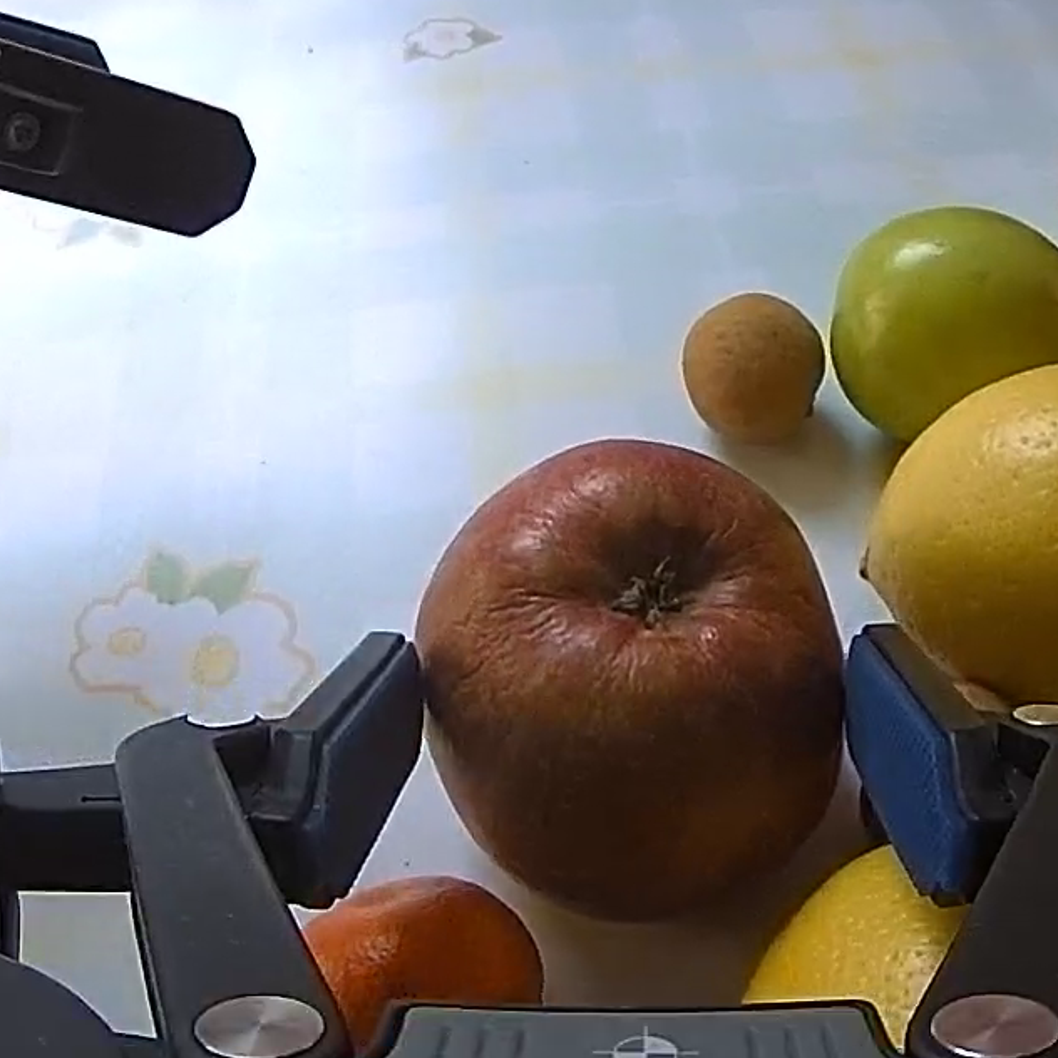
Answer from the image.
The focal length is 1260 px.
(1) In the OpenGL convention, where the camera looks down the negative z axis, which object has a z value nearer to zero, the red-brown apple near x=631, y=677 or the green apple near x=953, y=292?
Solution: the red-brown apple
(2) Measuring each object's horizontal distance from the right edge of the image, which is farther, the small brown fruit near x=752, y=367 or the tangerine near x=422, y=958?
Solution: the tangerine
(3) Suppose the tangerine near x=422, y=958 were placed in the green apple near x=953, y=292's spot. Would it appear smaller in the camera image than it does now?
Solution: yes
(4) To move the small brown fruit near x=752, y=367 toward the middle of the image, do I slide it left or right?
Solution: left
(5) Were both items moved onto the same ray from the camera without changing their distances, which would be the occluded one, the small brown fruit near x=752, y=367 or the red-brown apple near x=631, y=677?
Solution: the small brown fruit
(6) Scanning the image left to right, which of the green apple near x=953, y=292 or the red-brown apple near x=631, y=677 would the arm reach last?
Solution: the green apple
